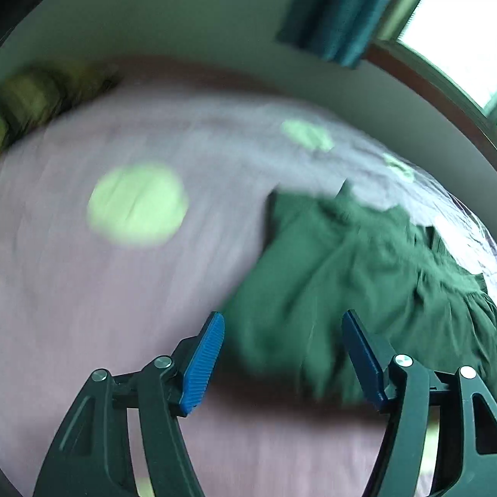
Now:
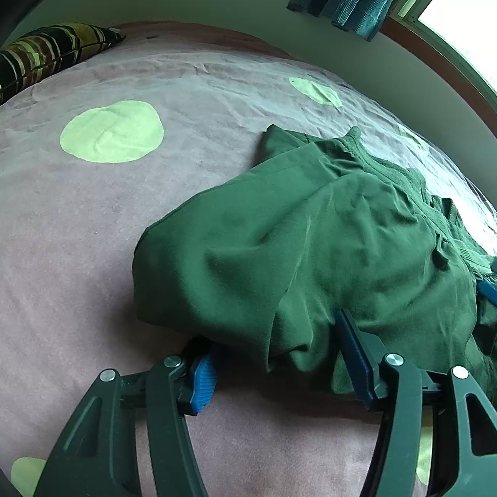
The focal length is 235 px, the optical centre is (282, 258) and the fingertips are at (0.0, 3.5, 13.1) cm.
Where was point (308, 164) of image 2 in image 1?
[312, 231]
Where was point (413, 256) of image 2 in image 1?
[398, 300]
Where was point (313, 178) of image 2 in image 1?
[318, 246]
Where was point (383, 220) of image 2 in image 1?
[373, 274]
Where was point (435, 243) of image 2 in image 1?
[416, 281]
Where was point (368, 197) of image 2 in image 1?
[360, 257]
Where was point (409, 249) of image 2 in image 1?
[394, 294]
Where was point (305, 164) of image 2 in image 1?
[310, 232]
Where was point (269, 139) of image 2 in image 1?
[276, 203]
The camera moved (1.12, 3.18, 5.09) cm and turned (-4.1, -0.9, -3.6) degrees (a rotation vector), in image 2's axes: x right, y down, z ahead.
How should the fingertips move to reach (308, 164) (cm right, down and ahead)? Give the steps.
Same point in image 1: (312, 231)
Lens distortion: too large to triangulate
Estimated depth ≈ 15.4 cm
Right of the camera ≈ 1.8 cm
Down from the camera ≈ -6.5 cm
Offset = (right, down, depth) − fingertips = (1.8, -6.5, 15.4) − (0.0, 3.5, 13.1) = (1.8, -10.0, 2.3) cm
If I closed now, would that point be between the fingertips? no
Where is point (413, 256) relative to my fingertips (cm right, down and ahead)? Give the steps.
Same point in image 1: (398, 300)
Lens distortion: too large to triangulate
Estimated depth ≈ 13.7 cm
Right of the camera ≈ 8.6 cm
Down from the camera ≈ -0.1 cm
Offset = (right, down, depth) − fingertips = (8.6, -0.1, 13.7) − (0.0, 3.5, 13.1) = (8.6, -3.6, 0.6) cm
If I closed now, would that point be between the fingertips? no
